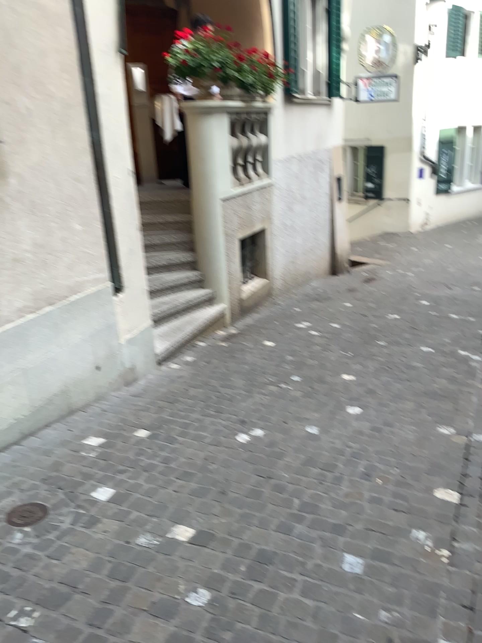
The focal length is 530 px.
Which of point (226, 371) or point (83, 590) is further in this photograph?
point (226, 371)

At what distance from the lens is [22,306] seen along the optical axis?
126 inches

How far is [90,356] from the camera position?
384 centimetres

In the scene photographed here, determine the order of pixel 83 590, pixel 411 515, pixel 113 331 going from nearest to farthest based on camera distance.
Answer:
pixel 83 590 → pixel 411 515 → pixel 113 331

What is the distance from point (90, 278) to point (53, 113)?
111cm

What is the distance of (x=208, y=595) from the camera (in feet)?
6.59

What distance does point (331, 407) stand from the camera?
374 cm

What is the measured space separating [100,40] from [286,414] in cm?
283

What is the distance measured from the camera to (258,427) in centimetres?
340

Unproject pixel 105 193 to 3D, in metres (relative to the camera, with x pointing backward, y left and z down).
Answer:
(-3.88, 0.98, -0.88)

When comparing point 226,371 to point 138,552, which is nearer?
point 138,552

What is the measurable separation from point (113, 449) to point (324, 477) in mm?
1198

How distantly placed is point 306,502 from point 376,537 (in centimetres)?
38

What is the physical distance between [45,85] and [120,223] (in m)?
1.12

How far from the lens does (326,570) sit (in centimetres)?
217

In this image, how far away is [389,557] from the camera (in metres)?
2.25

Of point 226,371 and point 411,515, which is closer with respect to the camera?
point 411,515

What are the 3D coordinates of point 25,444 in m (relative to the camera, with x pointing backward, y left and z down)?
(-3.10, 1.25, 0.76)

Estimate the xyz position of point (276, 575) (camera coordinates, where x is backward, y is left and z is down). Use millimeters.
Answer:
(-2125, -144, 1039)

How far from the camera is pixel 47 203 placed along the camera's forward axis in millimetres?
3301

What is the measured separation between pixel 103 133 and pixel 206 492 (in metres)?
2.56

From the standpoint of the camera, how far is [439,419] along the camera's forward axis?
3.58 m

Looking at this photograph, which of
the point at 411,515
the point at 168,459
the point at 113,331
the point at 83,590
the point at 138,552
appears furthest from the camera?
the point at 113,331
